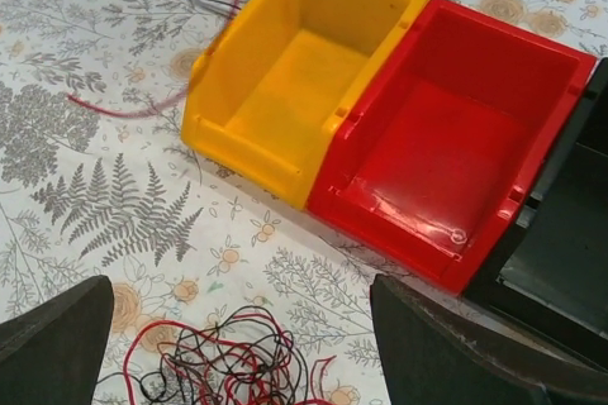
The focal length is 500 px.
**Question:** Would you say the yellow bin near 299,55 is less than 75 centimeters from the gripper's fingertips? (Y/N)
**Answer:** Y

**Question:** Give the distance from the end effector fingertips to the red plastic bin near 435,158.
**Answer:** roughly 30.1 centimeters

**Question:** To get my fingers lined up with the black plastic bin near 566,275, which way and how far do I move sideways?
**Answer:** About 22.8 centimeters right.

